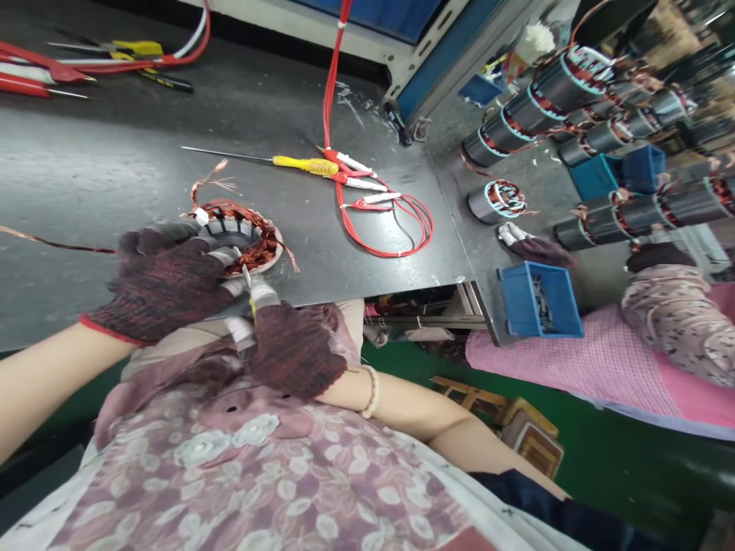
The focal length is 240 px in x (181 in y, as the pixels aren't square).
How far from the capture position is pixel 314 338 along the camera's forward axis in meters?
0.238

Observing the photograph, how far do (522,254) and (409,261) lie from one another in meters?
0.326

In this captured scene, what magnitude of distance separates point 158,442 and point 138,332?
11.2 cm

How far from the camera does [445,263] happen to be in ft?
1.558

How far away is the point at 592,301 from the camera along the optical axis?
68.7 centimetres

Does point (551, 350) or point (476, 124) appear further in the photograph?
point (476, 124)

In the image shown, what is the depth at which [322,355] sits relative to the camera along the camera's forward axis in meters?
0.238

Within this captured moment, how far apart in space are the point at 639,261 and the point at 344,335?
27.55 inches

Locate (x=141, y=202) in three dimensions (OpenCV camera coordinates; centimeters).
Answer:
(-28.7, -12.3, 29.2)

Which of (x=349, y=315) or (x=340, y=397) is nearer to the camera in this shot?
(x=340, y=397)

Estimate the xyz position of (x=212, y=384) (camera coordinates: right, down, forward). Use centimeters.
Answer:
(-17.9, 16.6, 27.0)

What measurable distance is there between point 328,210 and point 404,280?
206 millimetres

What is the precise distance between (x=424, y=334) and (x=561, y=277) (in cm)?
39.4

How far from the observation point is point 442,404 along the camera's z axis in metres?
0.289

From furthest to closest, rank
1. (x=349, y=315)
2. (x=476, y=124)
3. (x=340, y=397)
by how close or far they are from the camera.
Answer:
(x=476, y=124)
(x=349, y=315)
(x=340, y=397)

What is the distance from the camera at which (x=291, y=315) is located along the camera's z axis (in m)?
0.240

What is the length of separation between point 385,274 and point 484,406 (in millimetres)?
1184

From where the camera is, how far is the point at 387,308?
35.68 inches

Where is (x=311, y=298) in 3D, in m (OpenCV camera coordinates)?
(-0.083, 0.046, 0.352)

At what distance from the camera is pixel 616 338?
1.712ft

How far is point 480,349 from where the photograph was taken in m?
0.781

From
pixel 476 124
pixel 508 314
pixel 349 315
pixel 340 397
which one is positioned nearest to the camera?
pixel 340 397
